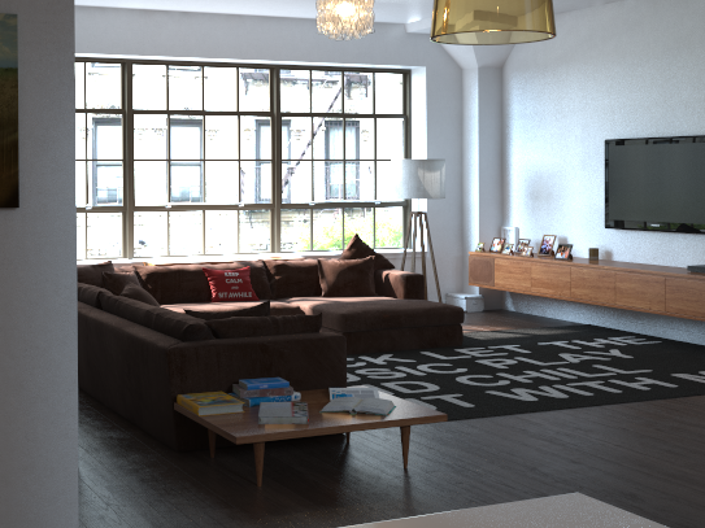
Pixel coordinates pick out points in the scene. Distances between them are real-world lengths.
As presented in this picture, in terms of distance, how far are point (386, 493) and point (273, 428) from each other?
0.58 metres

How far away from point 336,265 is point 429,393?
2969mm

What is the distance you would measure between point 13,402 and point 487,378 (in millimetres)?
5010

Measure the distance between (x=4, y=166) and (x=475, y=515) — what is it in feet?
6.87

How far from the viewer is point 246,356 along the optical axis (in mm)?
6088

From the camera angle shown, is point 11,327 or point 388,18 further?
point 388,18

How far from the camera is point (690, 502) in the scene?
5.17m

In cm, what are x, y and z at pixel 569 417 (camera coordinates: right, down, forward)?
(127, 89, 692)

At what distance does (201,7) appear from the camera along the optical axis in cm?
1048

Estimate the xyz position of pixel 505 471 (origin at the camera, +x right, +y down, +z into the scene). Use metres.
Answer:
(0.73, 0.99, 5.66)

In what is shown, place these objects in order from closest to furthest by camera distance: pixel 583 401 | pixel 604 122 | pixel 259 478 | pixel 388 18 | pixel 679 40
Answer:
pixel 259 478, pixel 583 401, pixel 679 40, pixel 604 122, pixel 388 18

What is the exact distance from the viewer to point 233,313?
6591mm

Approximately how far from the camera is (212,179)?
11.4m

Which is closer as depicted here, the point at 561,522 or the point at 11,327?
the point at 561,522

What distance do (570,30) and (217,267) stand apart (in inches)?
163

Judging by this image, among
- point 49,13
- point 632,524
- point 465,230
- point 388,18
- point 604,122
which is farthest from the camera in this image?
point 465,230

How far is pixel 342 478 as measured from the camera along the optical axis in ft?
18.1

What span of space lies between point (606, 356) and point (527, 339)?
1.02 metres

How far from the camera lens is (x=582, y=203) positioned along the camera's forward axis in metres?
11.1

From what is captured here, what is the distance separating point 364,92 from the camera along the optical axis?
12145 mm

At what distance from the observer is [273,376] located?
617 cm

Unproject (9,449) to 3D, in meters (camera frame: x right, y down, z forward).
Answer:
(-1.07, 0.58, 3.58)

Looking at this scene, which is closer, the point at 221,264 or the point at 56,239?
the point at 56,239
